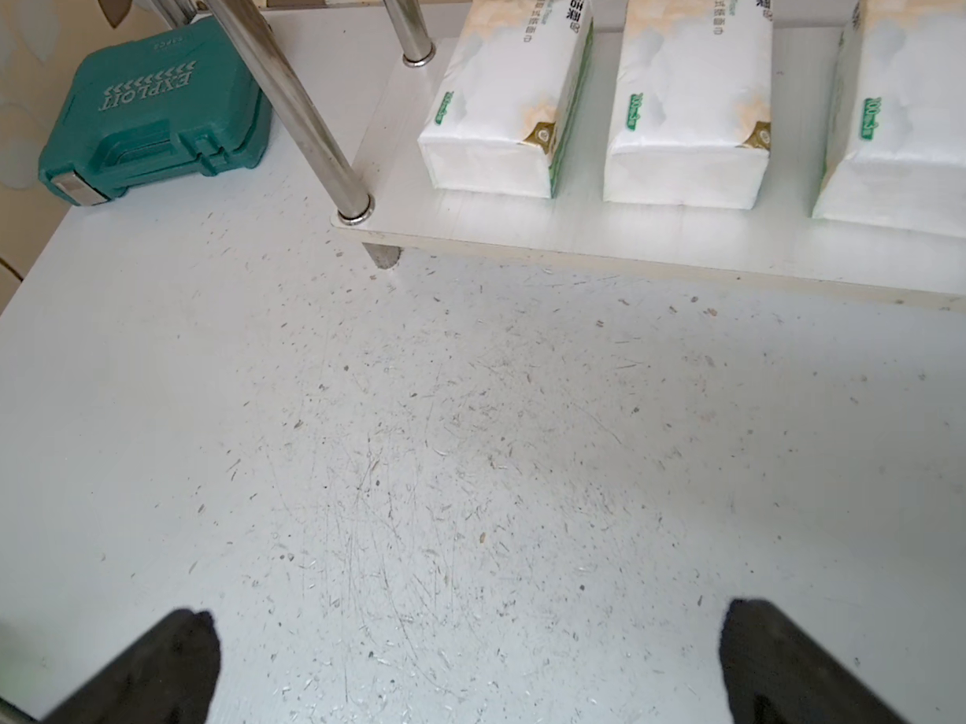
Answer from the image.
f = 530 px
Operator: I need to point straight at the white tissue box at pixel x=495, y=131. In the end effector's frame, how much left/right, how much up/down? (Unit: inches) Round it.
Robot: You'd move 1 inch to the right and 2 inches up.
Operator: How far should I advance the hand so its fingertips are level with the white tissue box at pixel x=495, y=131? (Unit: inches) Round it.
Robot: About 12 inches, forward only.
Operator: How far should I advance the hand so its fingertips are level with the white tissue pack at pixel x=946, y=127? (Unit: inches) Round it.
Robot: About 9 inches, forward only.
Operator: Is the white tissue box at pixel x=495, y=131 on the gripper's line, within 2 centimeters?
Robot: Nope
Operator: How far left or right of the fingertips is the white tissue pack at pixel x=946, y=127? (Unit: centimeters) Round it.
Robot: Looks like 24 centimeters to the right.
